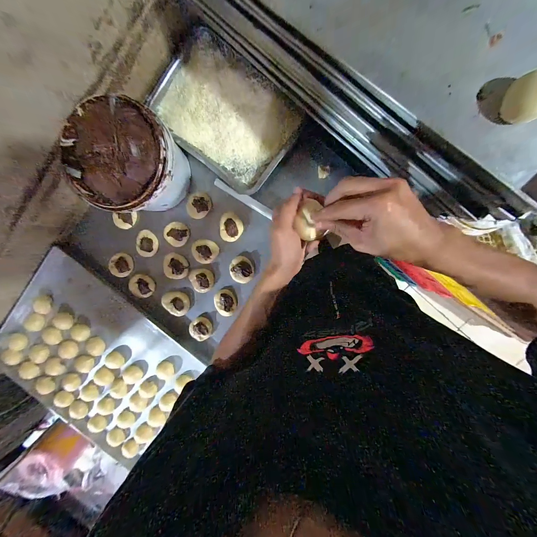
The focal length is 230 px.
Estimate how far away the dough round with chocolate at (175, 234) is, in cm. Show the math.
Opposite edges: (163, 234), (190, 234)
True size: about 7.4 cm
Apparent size = 190 - 163 = 27 px
Depth = focal length * true size / apparent size = 230 * 7.4 / 27 = 63.0 cm
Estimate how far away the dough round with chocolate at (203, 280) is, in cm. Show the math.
Opposite edges: (188, 278), (215, 278)
True size: about 7.4 cm
Apparent size = 215 - 188 = 27 px
Depth = focal length * true size / apparent size = 230 * 7.4 / 27 = 63.0 cm
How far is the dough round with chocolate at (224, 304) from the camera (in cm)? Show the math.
Opposite edges: (225, 288), (225, 316)
True size: about 8.0 cm
Apparent size = 316 - 288 = 28 px
Depth = focal length * true size / apparent size = 230 * 8.0 / 28 = 65.7 cm
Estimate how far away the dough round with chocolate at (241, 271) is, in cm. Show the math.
Opposite edges: (242, 255), (242, 283)
True size: about 7.7 cm
Apparent size = 283 - 255 = 28 px
Depth = focal length * true size / apparent size = 230 * 7.7 / 28 = 63.2 cm
